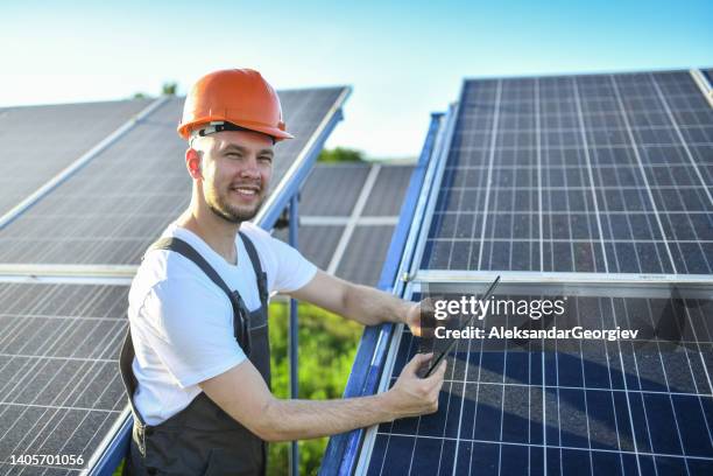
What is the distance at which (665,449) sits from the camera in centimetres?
215

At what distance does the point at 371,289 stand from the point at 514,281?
2.50ft

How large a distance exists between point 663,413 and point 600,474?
41 centimetres

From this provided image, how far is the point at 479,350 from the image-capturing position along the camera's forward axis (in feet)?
8.89

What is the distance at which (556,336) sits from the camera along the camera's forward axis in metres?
2.70

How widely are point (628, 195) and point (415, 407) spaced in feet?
7.11

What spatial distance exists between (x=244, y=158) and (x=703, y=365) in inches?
88.2

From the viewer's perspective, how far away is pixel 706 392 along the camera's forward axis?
234 centimetres

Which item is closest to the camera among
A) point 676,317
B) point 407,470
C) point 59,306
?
point 407,470

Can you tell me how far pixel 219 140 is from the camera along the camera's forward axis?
8.94 ft

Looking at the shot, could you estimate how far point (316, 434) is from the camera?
93.3 inches

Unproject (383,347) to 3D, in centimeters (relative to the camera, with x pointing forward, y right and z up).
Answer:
(283, 13, -54)

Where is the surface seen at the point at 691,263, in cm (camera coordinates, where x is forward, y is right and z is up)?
(304, 177, -13)

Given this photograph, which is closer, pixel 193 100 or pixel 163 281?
pixel 163 281

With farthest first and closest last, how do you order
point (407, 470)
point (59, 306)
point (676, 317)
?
point (59, 306) > point (676, 317) > point (407, 470)

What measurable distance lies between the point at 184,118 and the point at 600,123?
3.28 meters

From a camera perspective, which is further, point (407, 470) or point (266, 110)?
point (266, 110)

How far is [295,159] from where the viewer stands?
450 centimetres

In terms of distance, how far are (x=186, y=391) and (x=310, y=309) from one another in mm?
7597

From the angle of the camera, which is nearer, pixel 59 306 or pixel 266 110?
pixel 266 110

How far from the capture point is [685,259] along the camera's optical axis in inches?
121

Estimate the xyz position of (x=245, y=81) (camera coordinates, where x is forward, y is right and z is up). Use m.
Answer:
(2.81, -0.54, 0.76)

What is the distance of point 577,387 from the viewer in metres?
2.44
